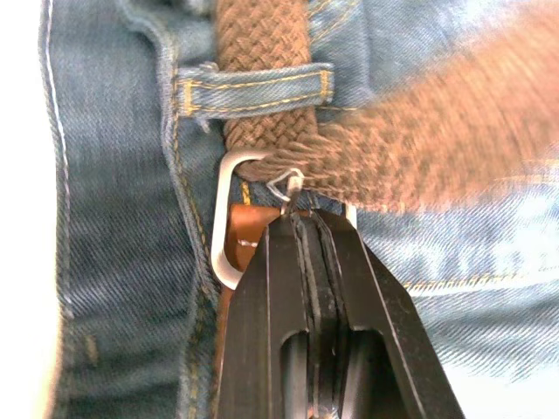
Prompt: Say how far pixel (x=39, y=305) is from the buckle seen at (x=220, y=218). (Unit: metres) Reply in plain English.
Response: Between pixel (x=39, y=305) and the buckle seen at (x=220, y=218), the distance is 0.056 m.

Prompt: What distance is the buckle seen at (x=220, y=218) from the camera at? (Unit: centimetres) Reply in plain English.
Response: In this image, the depth of the buckle seen at (x=220, y=218) is roughly 9.3 cm.

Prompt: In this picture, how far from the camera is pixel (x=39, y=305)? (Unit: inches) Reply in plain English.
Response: Along the camera's viewing axis, pixel (x=39, y=305) is 3.7 in out.

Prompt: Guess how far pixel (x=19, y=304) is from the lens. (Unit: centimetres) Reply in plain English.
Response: Looking through the camera, pixel (x=19, y=304) is about 9.4 cm away.

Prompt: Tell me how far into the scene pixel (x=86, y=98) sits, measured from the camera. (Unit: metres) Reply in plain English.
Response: Pixel (x=86, y=98) lies at roughly 0.105 m from the camera.

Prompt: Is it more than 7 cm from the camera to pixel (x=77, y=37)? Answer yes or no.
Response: yes

